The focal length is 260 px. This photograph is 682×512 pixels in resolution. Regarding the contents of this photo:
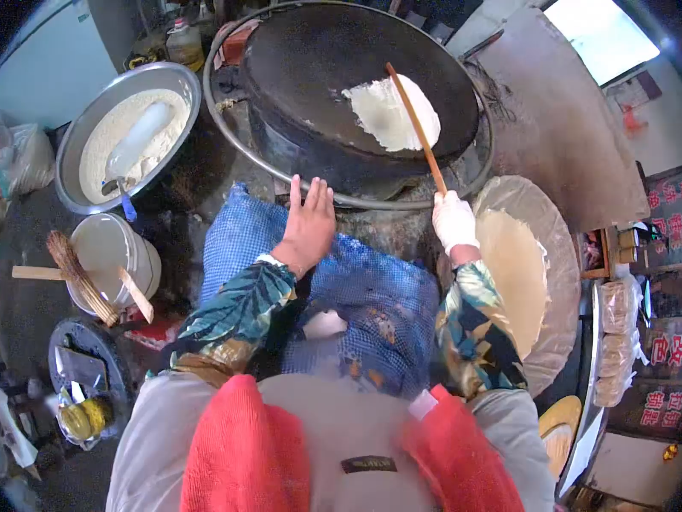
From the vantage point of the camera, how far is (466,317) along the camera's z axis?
1.155ft

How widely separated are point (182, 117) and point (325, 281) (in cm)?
69.2

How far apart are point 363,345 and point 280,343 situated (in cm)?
13.0

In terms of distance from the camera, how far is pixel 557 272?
795 millimetres

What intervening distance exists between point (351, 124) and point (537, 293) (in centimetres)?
92.1

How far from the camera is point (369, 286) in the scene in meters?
0.552

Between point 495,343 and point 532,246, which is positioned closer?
point 495,343

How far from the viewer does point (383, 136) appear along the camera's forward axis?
47.9 cm

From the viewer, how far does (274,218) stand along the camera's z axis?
510 mm

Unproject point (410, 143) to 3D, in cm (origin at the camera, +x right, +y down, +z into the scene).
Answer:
(14.2, -23.4, 49.3)

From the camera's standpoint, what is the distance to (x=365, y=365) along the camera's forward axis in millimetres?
358

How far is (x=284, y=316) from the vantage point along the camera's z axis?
415 mm

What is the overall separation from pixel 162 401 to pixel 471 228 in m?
0.491

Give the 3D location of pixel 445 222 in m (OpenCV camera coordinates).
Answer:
(0.179, -0.059, 0.426)

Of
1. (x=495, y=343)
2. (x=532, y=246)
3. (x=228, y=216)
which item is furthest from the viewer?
(x=532, y=246)

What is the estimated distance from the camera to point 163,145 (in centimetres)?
59.8

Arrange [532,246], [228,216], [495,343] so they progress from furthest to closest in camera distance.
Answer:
[532,246]
[228,216]
[495,343]

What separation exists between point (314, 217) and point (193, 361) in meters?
0.272

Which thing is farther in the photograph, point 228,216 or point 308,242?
point 228,216

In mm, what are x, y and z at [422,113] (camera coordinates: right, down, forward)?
(175, -309, 484)

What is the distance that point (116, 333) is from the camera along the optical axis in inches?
15.13

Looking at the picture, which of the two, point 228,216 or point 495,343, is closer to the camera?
point 495,343

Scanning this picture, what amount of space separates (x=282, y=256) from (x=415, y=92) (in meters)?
0.466
